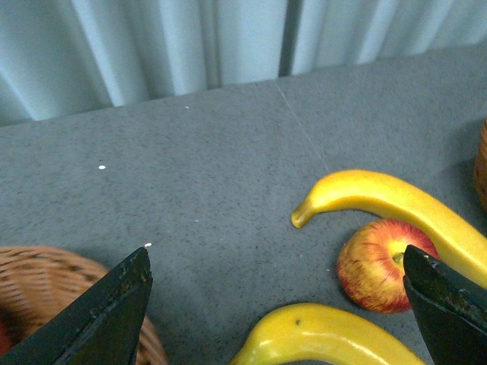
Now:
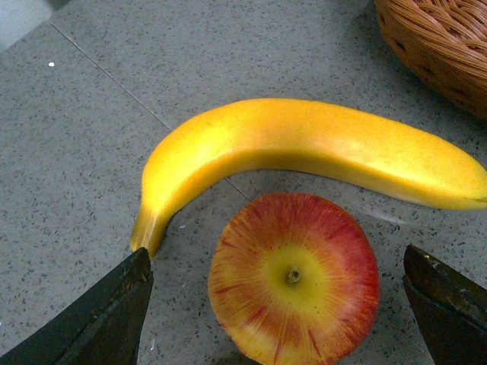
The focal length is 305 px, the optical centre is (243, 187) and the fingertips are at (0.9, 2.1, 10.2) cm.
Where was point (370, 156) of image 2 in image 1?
[448, 233]
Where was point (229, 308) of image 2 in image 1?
[368, 251]
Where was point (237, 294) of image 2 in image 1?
[375, 247]
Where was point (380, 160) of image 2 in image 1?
[452, 237]
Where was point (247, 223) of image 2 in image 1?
[386, 223]
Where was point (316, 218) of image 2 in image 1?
[419, 237]
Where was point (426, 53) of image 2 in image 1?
out of view
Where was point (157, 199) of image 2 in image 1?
[318, 199]
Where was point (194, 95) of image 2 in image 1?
[347, 159]
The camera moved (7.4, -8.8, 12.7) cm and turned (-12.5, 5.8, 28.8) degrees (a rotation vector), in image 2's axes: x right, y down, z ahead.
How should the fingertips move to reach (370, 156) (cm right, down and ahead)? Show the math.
In image 1: (448, 233)
Lens distortion: small
Corrected for the turn = (448, 233) rotated by (12.5, -5.8, -28.8) degrees = (392, 75)
Shift in y = 75 − 156 = -81 px
Pixels from centre = 75 − 187 = -112 px
Depth = (focal length × move down − pixels from centre × move ahead) ÷ shift = (305 × (-8.8) − (-112) × 12.7) ÷ (-81) = (-2684 − (-1422.4)) ÷ (-81) = -1261.6 ÷ (-81) = 15.6 cm
Right of the camera = (x − centre x) × depth ÷ focal length = (370 − 243) × 15.6 ÷ 305 = 6.5 cm
Down from the camera = (y − centre y) × depth ÷ focal length = (156 − 187) × 15.6 ÷ 305 = -1.6 cm
From the fingertips = (right, down, depth) − fingertips = (6.5, -1.6, 15.6) − (0.9, 2.1, 10.2) = (5.6, -3.7, 5.4) cm
Between the fingers? no
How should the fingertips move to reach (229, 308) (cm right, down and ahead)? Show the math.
In image 1: (368, 251)
Lens distortion: small
Corrected for the turn = (368, 251) rotated by (12.5, -5.8, -28.8) degrees = (333, 127)
Shift in y = 127 − 308 = -181 px
Pixels from centre = 127 − 187 = -60 px
Depth = (focal length × move down − pixels from centre × move ahead) ÷ shift = (305 × (-8.8) − (-60) × 12.7) ÷ (-181) = (-2684 − (-762)) ÷ (-181) = -1922 ÷ (-181) = 10.6 cm
Right of the camera = (x − centre x) × depth ÷ focal length = (229 − 243) × 10.6 ÷ 305 = -0.5 cm
Down from the camera = (y − centre y) × depth ÷ focal length = (308 − 187) × 10.6 ÷ 305 = 4.2 cm
From the fingertips = (right, down, depth) − fingertips = (-0.5, 4.2, 10.6) − (0.9, 2.1, 10.2) = (-1.4, 2.1, 0.4) cm
Between the fingers? no
